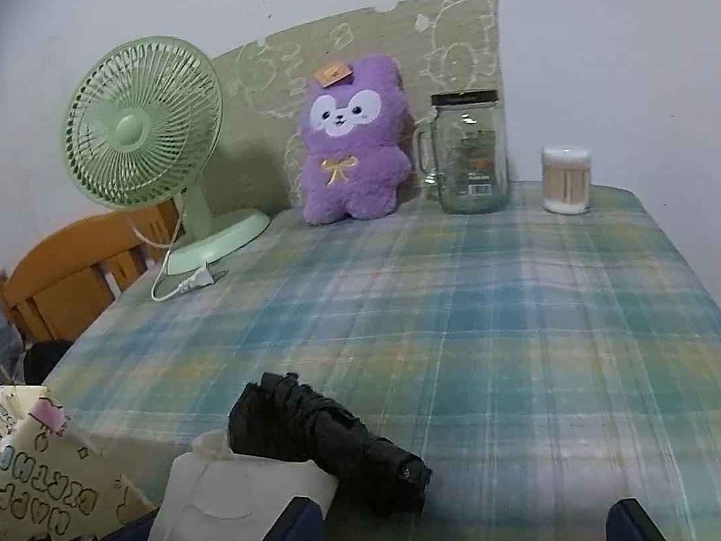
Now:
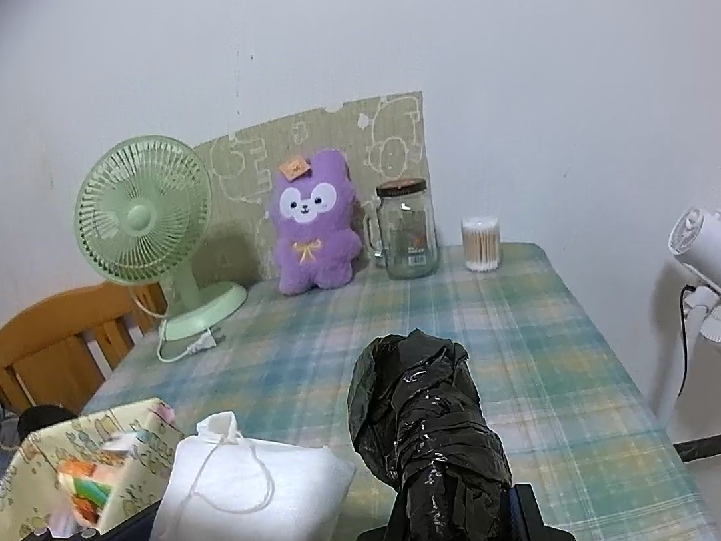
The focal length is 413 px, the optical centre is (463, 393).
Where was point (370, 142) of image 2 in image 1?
[429, 48]
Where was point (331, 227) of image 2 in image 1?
[371, 143]
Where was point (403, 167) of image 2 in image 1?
[471, 79]
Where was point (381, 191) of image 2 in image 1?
[437, 98]
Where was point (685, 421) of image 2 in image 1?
out of view
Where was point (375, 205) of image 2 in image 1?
[431, 120]
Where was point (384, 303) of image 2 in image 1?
[430, 241]
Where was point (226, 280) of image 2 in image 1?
[249, 207]
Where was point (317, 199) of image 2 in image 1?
[356, 108]
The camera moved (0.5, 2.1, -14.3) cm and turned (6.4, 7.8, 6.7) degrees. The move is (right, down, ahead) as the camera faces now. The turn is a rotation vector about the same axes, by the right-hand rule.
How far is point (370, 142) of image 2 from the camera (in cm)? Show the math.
Match in image 1: (429, 48)
Lens distortion: too large to triangulate
Depth by eye ≈ 56.0 cm
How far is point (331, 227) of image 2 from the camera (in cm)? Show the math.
Match in image 1: (371, 143)
Lens distortion: too large to triangulate
Depth by eye ≈ 55.5 cm
